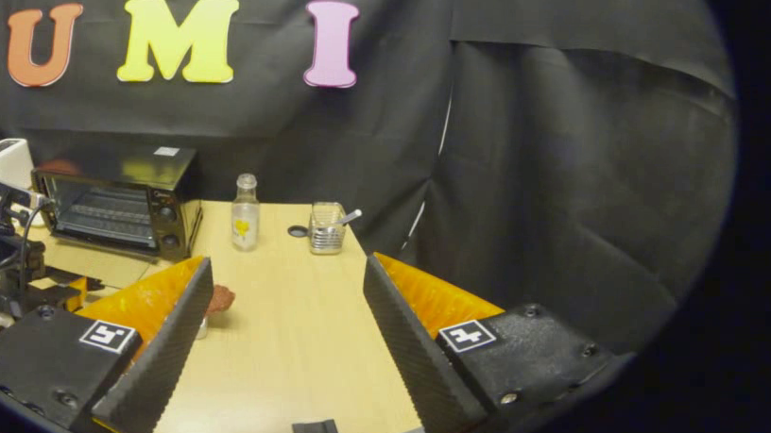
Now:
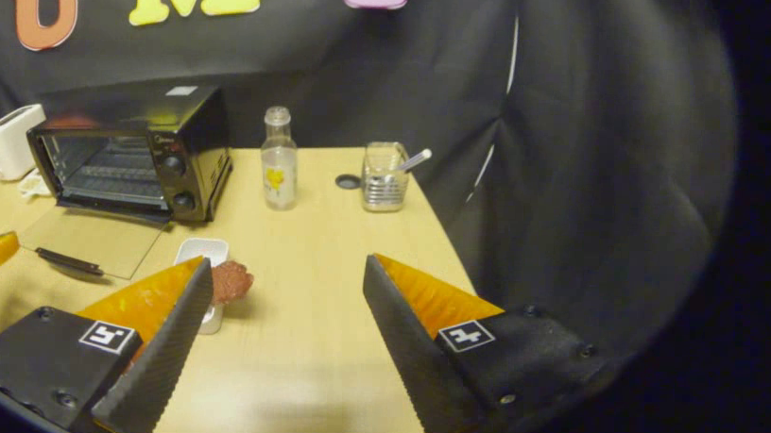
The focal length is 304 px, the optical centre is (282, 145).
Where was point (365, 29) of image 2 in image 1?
[320, 103]
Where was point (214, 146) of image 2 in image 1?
[192, 199]
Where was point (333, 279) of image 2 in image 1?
[288, 303]
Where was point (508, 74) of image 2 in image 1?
[440, 141]
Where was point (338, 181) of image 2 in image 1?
[290, 231]
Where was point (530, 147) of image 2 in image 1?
[457, 202]
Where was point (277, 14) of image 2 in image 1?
[246, 87]
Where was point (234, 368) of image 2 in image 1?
[222, 365]
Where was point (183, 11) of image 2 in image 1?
[166, 75]
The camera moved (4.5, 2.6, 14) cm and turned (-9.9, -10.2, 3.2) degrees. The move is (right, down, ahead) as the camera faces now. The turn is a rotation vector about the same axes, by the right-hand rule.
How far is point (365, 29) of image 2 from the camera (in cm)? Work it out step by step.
Match in image 1: (320, 103)
Lens distortion: too large to triangulate
Depth by eye ≈ 68.7 cm
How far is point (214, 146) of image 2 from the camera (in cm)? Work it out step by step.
Match in image 1: (192, 199)
Lens distortion: too large to triangulate
Depth by eye ≈ 53.4 cm
